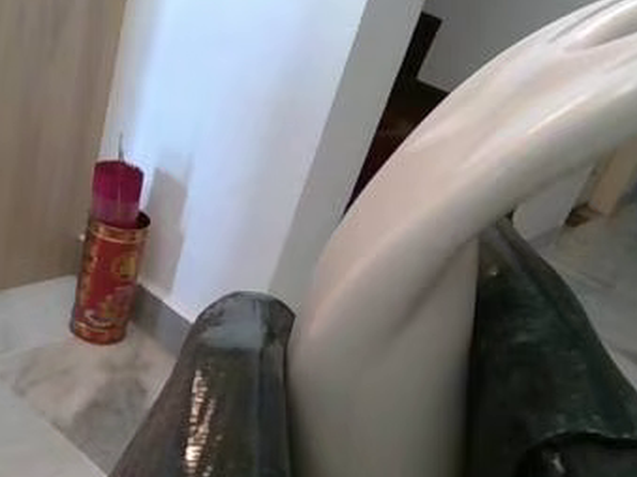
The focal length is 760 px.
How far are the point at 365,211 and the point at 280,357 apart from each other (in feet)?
0.053

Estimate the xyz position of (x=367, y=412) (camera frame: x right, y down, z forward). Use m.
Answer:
(0.005, 0.016, 0.071)

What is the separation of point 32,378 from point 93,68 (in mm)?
525

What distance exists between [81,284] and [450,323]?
49.07 inches

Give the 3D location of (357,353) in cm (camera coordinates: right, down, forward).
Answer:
(0.3, 1.0, 6.8)

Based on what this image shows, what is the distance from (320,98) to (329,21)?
10.4cm

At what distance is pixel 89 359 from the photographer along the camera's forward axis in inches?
48.39

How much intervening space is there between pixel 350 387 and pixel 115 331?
49.96 inches

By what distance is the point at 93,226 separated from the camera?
1.199m

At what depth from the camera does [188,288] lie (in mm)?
1295

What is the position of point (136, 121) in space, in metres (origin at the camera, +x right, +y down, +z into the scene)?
(-0.317, -0.202, 1.300)

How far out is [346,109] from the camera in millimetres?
1118

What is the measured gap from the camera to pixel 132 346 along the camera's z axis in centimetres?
130.0

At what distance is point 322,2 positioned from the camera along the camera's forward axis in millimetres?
1079

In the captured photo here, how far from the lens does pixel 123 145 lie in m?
1.327

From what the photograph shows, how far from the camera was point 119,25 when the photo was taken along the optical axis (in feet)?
4.174

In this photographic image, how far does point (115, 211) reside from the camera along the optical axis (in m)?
1.184

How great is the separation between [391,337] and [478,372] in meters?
0.010
